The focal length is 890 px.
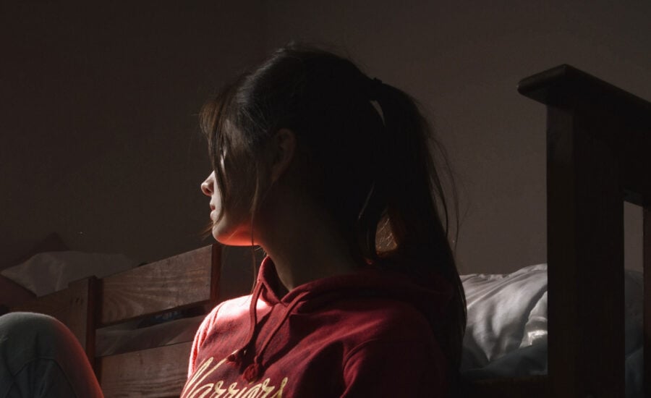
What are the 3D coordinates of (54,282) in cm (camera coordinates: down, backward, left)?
(23, -246, 75)

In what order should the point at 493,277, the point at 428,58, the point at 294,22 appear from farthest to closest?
the point at 294,22
the point at 428,58
the point at 493,277

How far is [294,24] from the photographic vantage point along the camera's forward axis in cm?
331

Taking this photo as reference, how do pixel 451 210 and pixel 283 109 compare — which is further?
pixel 451 210

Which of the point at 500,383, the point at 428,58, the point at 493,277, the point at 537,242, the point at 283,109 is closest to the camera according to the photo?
the point at 500,383

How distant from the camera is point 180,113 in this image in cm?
320

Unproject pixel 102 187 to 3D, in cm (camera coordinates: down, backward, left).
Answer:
(-4, -297, 74)

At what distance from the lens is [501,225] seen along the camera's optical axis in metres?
2.33

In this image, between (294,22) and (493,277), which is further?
(294,22)

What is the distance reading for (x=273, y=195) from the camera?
38.0 inches

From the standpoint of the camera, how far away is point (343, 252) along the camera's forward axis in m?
0.95

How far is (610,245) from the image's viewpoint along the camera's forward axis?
72cm

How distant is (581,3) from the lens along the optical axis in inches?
87.8

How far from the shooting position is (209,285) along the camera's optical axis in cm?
141

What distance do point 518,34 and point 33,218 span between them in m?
1.59

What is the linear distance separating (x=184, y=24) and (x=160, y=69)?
22 cm

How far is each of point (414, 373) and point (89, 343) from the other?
3.87 ft

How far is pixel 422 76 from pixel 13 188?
1314 mm

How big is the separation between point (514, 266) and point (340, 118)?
1.43m

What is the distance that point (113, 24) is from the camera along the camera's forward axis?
3066mm

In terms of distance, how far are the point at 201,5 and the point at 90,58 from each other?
529 mm

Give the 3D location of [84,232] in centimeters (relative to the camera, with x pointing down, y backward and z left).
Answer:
(11, -290, 78)

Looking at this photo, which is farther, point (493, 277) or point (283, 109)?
point (493, 277)
